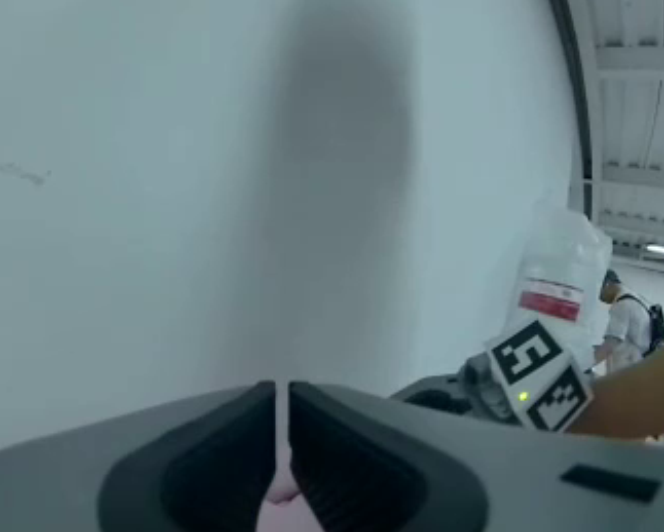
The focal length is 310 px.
| pixel [280, 50]/pixel [163, 216] farther from lens | Pixel [280, 50]. |
| pixel [387, 175] distance to camera | 390 mm. |
| depth at pixel [118, 99] | 162 mm. |
| distance camera to pixel [257, 298] | 287 mm. |
| closer to camera (pixel [268, 251] vs pixel [140, 259]) | Pixel [140, 259]. |
| spatial distance pixel [163, 216] to pixel [118, 99] | 92 mm. |
